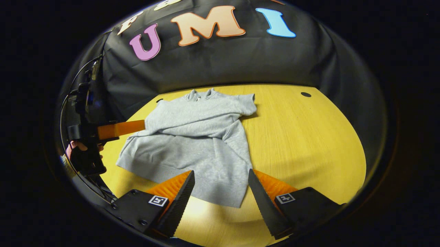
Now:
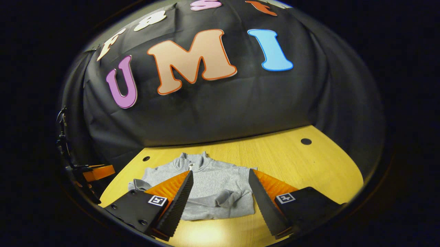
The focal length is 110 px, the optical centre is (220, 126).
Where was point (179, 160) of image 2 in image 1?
[190, 94]
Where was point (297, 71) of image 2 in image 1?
[299, 40]
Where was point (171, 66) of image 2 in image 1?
[191, 27]
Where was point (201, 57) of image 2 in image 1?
[216, 22]
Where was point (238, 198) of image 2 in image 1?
[233, 113]
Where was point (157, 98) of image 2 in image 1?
[177, 49]
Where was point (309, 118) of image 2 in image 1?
[312, 79]
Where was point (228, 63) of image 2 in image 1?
[237, 27]
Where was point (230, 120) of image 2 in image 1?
[237, 67]
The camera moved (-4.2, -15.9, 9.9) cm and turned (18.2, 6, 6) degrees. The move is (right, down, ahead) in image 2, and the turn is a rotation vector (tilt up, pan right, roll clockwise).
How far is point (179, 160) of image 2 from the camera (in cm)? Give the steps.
Same point in image 1: (190, 94)
Lens distortion: too large to triangulate
Depth by eye ≈ 43.4 cm
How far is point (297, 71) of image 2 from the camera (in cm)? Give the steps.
Same point in image 1: (299, 40)
Lens distortion: too large to triangulate
Depth by eye ≈ 39.8 cm
